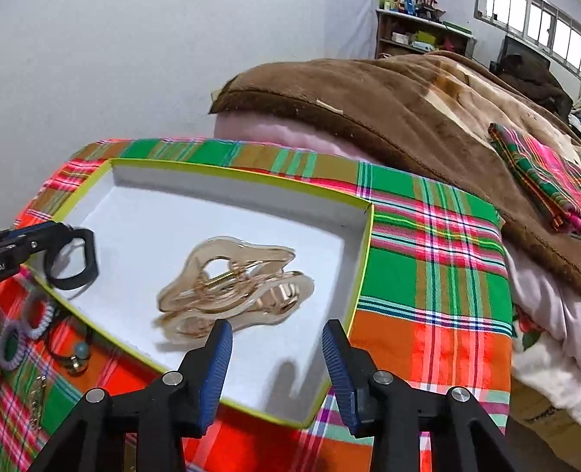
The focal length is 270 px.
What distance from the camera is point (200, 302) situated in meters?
0.13

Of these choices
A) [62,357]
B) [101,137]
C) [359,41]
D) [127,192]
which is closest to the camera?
[62,357]

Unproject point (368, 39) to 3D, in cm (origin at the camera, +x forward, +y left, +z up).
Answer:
(153.4, -59.4, 147.5)

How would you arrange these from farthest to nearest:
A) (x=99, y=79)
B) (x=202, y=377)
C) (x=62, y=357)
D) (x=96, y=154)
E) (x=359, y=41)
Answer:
(x=359, y=41) > (x=99, y=79) > (x=96, y=154) > (x=62, y=357) > (x=202, y=377)

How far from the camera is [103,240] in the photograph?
207 millimetres

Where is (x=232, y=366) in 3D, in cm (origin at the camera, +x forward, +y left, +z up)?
(14.1, 3.4, -7.6)

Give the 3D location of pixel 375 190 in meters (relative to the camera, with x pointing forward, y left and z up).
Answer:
(0.235, -0.078, 0.042)

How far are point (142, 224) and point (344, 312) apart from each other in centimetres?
18.7

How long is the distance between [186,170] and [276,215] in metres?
0.09

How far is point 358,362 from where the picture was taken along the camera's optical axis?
8.4 centimetres

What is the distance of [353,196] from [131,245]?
0.609 ft

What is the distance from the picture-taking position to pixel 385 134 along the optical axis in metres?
0.32

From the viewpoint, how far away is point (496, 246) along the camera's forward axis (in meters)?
0.19

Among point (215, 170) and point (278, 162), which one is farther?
point (278, 162)

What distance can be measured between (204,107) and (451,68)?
0.95m

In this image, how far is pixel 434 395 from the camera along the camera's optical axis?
67 millimetres

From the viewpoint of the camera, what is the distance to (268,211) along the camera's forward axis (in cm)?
21.8

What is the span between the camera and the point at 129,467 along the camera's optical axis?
9.1 cm

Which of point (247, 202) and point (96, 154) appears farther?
point (96, 154)

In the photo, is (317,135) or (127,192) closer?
(127,192)

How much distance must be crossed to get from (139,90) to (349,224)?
3.009 feet

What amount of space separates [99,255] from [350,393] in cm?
23.0

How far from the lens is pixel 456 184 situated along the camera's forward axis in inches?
11.69
